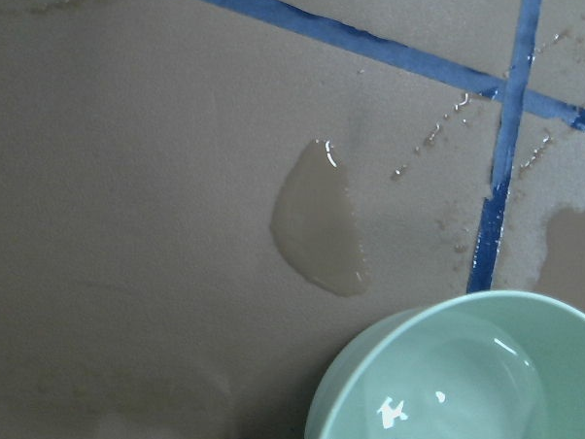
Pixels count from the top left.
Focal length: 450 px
> The spot at pixel (64,72) is how far from the camera? In centimetres, please.
15.3 centimetres
> How far does the camera sit from the spot at pixel (214,33)? In centimetres, please.
16.5 centimetres
> What's the straight distance from the spot at pixel (549,384) over to the spot at pixel (232,91)? In centimetres, please.
16.2 centimetres
> Let me know the depth of the spot at pixel (549,384). In centimetres, please.
17.2 centimetres
> Give me the depth of the spot at pixel (232,91). In centimetres, please.
16.6 centimetres
> Distance between the spot at pixel (68,381) and the spot at pixel (285,55) please
In centimetres, please.
13.8 centimetres
> Need the farther of the spot at pixel (285,55) and the spot at pixel (68,381) from the camera.
The spot at pixel (285,55)
> Looking at this photo, what's the depth of the spot at pixel (389,391)? In centimetres, please.
16.7 centimetres
